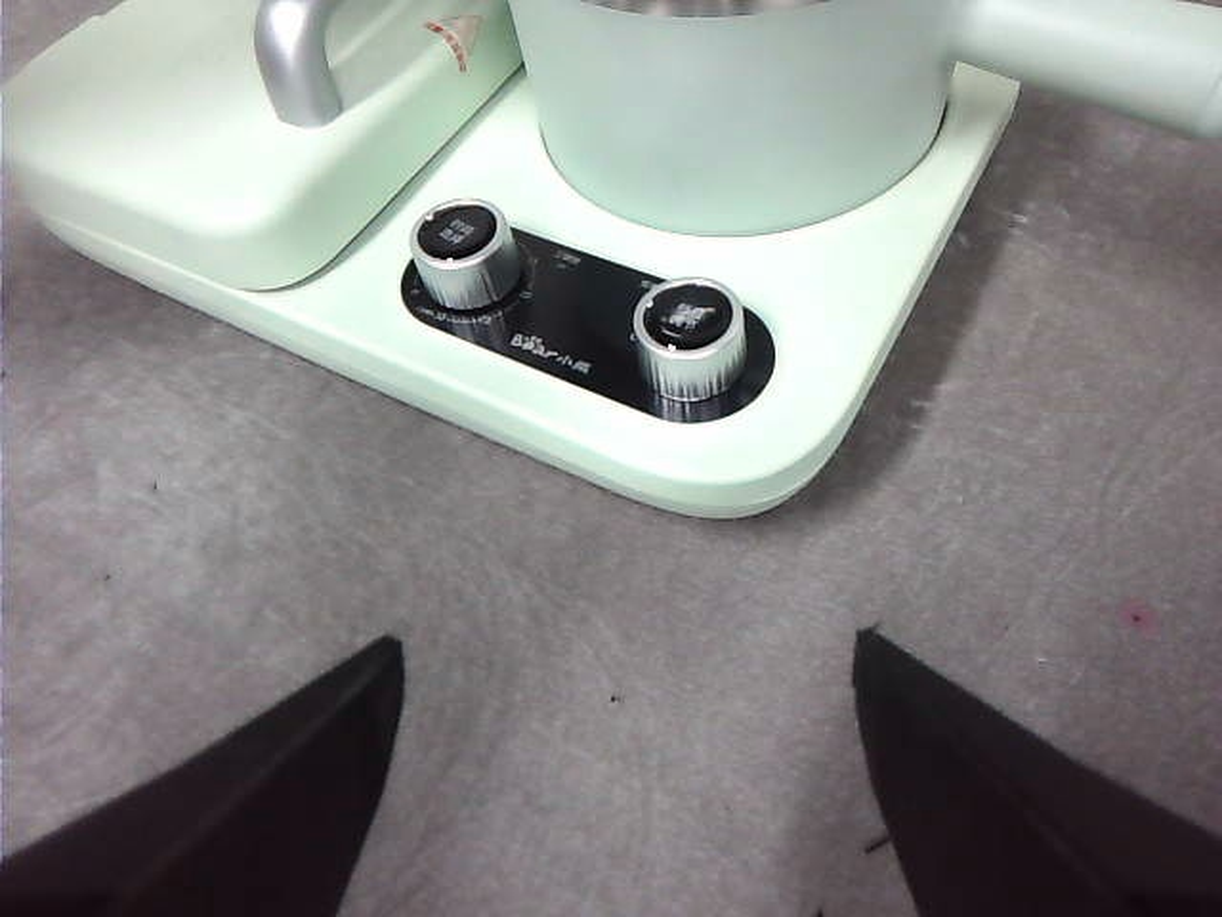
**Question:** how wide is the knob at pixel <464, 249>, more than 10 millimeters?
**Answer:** Yep.

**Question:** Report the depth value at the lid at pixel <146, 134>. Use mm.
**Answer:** 311 millimeters.

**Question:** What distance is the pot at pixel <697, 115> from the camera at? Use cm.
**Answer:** 25.8 centimeters.

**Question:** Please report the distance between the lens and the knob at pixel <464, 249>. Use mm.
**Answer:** 282 millimeters.

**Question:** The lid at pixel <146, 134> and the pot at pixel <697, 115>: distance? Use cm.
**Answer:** 20.1 centimeters.

